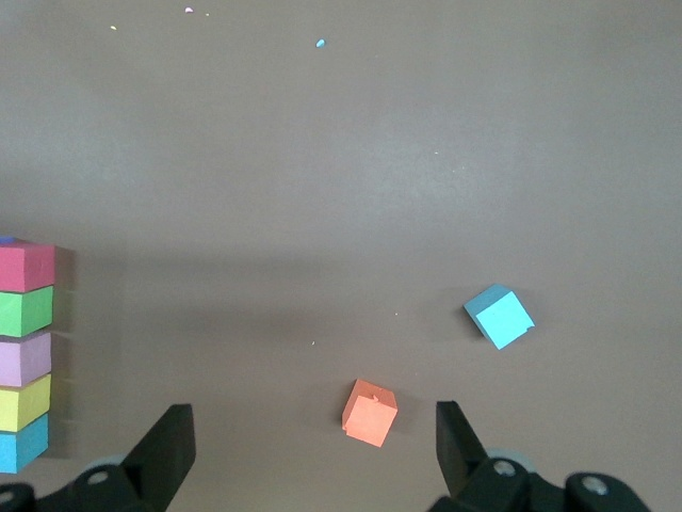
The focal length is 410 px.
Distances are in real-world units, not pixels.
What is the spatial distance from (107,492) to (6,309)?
60.9 centimetres

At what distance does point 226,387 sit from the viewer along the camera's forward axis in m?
0.63

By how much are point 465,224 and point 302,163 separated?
250 millimetres

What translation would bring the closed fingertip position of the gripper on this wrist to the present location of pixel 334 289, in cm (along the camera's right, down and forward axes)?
(-0.3, -1.3, 44.5)

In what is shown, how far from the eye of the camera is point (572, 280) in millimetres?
602

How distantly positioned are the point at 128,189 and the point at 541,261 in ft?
2.00

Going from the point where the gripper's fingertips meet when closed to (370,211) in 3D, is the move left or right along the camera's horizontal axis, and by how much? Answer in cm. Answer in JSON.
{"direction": "right", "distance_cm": 4.9}

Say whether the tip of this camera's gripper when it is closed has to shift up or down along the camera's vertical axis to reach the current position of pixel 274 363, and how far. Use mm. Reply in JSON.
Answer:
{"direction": "down", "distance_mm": 100}

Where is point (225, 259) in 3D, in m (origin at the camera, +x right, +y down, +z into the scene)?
(-0.174, 0.003, 0.606)

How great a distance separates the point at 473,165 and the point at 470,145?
0.03 meters

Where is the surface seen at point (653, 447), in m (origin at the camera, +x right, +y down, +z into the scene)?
(0.479, 0.293, 0.632)

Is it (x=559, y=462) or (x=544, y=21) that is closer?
(x=544, y=21)

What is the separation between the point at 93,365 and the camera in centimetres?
62.9

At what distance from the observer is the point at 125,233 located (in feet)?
1.98

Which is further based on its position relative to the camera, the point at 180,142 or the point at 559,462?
the point at 559,462

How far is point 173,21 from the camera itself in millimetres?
565

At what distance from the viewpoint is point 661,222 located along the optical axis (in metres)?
0.59

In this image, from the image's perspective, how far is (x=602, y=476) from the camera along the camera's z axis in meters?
0.10

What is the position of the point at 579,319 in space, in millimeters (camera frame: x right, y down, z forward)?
(351, 92, 609)

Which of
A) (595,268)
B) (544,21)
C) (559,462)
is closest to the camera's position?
(544,21)

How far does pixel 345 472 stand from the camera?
2.118 feet

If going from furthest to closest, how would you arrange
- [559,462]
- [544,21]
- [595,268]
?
[559,462], [595,268], [544,21]

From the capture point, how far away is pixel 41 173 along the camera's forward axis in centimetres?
59.4

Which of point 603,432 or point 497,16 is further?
point 603,432

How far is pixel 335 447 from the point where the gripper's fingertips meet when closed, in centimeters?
53.2

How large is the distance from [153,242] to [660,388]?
2.596 ft

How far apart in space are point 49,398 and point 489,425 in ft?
2.25
